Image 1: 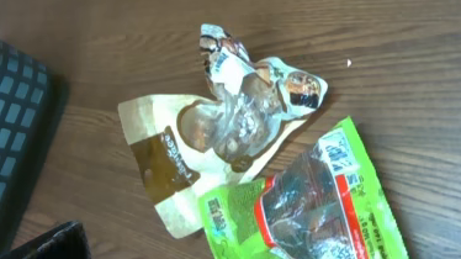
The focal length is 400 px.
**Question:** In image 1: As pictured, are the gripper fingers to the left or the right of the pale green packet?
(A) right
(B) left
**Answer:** B

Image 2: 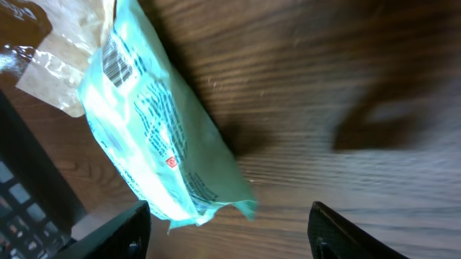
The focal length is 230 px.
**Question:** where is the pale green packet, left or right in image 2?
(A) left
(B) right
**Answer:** A

